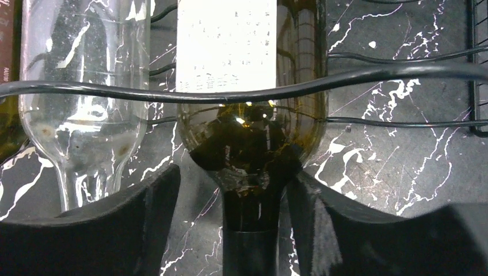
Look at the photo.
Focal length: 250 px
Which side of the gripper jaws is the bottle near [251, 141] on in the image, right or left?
Right
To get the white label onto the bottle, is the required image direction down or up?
Down
